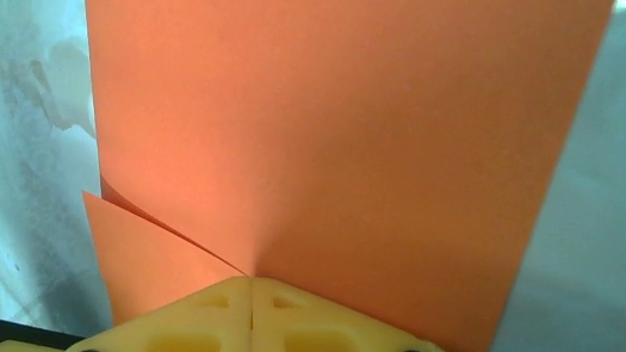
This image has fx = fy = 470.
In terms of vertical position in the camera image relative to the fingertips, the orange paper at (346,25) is further up.
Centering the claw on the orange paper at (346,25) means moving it 1.2 cm to the right and 5.6 cm up.
